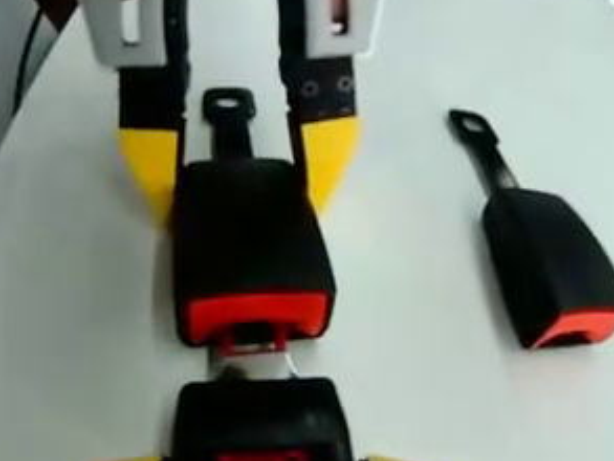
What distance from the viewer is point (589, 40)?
48.8 centimetres

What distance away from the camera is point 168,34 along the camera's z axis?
12.9cm

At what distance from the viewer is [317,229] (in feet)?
0.49

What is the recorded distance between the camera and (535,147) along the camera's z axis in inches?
10.25

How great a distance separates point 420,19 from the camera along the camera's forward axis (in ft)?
1.21

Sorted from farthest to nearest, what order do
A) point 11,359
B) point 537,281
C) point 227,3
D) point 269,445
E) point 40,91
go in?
point 227,3 → point 40,91 → point 537,281 → point 11,359 → point 269,445

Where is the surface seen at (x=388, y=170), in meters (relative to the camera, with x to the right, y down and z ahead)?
(0.041, -0.030, 0.219)

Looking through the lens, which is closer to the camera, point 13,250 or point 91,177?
point 13,250

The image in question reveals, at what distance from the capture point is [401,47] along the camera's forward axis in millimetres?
318

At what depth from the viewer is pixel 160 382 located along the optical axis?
135mm

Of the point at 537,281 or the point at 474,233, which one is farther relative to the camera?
the point at 474,233

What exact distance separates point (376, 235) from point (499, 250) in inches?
2.19

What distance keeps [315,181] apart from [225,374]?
0.08 meters

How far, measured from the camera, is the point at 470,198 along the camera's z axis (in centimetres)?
21.5

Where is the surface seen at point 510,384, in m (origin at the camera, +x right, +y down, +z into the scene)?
(0.081, 0.057, 0.152)

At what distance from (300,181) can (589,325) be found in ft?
0.43

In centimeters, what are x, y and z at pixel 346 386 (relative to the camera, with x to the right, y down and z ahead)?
(1.4, 5.3, 14.4)

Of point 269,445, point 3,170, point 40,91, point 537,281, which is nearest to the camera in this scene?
point 269,445

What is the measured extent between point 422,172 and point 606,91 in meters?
0.32

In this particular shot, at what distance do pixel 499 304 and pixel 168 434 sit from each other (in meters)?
0.14

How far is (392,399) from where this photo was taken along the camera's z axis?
5.64 inches

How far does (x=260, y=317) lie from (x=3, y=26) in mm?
271
